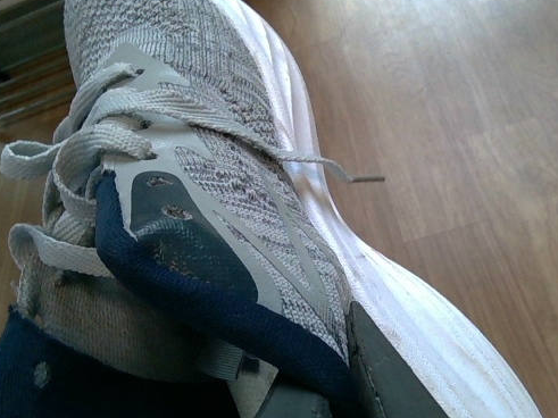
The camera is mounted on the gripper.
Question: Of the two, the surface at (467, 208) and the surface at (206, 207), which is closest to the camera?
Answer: the surface at (206, 207)

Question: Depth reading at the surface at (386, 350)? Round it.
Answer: 8 centimetres

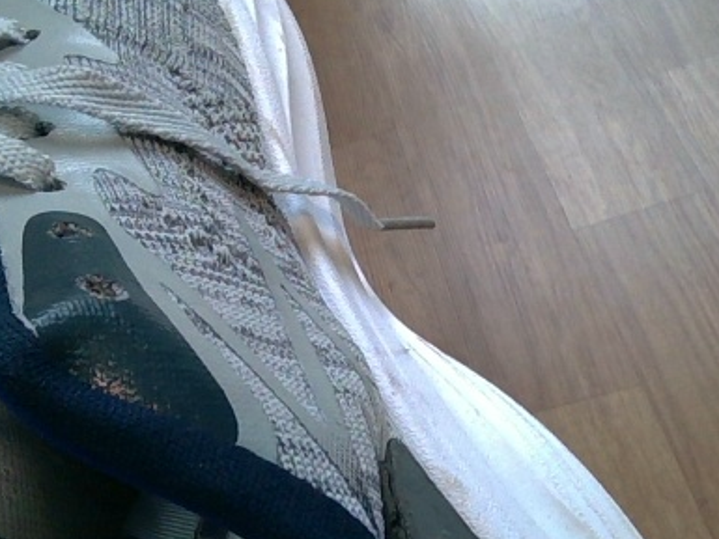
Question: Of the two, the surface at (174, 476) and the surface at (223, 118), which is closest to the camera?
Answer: the surface at (174, 476)

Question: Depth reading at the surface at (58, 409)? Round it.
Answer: 7 centimetres

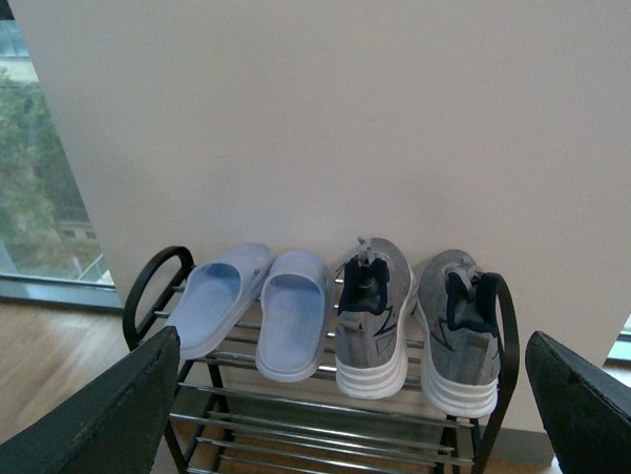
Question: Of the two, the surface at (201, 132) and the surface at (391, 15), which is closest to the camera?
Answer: the surface at (391, 15)

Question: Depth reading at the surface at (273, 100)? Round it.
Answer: 56 centimetres

